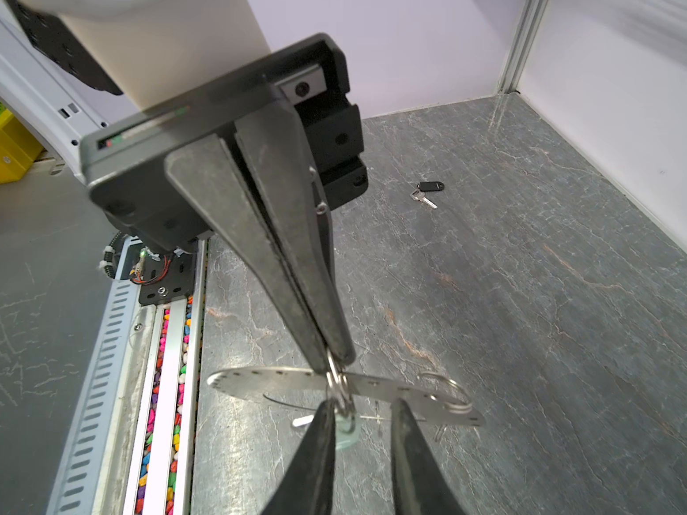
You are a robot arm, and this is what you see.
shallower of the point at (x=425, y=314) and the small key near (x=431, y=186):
the point at (x=425, y=314)
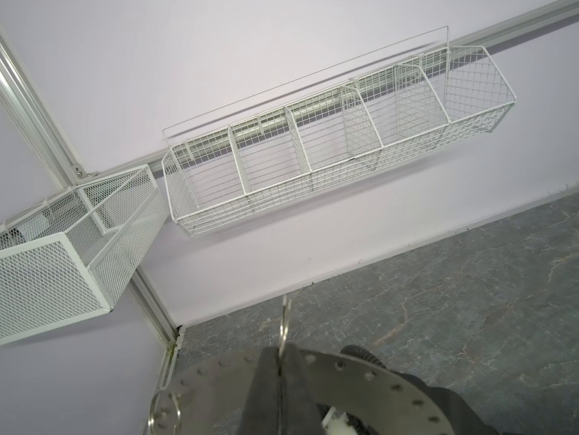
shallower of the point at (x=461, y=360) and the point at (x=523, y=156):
the point at (x=461, y=360)
